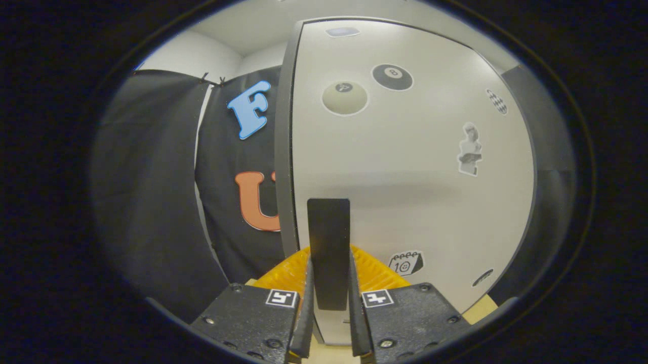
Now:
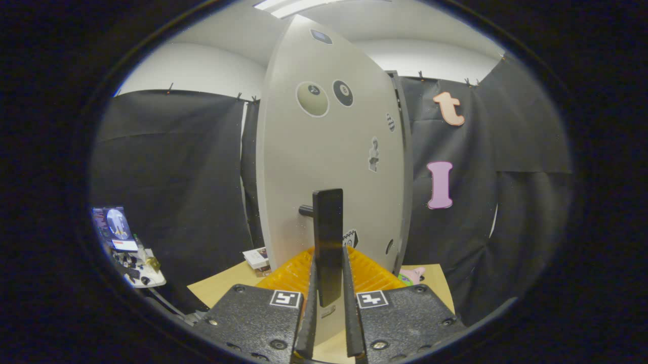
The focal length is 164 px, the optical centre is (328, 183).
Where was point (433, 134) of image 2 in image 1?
hidden
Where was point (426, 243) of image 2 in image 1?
hidden
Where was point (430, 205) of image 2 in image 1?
hidden
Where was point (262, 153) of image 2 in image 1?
moved
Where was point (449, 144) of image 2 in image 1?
hidden
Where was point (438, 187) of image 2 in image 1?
hidden
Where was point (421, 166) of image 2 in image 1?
hidden
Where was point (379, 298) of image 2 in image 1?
on the gripper
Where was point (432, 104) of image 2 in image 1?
hidden
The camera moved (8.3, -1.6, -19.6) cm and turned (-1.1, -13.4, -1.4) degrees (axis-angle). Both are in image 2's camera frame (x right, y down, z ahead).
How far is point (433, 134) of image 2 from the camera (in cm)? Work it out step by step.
In image 1: hidden, so can't triangulate
Depth by eye ≈ 75.7 cm
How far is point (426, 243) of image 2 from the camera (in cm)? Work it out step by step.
In image 1: hidden, so can't triangulate
Depth by eye ≈ 81.7 cm
